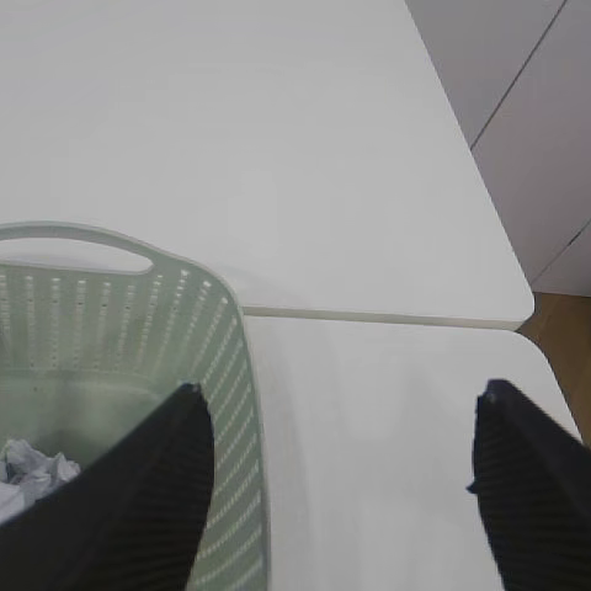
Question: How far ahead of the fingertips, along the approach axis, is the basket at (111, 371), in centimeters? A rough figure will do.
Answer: 17 centimeters along the approach axis.

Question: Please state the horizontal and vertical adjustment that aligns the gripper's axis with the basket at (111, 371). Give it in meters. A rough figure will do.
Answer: You'd move 0.12 meters left and 0.11 meters down.

